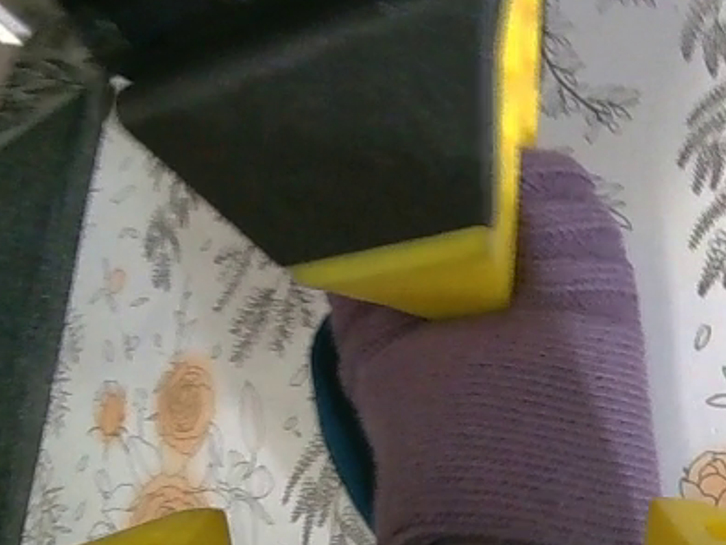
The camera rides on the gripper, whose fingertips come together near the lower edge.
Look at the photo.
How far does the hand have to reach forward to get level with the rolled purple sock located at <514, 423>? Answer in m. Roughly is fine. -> 0.02 meters.
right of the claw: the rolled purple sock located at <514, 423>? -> Yes.
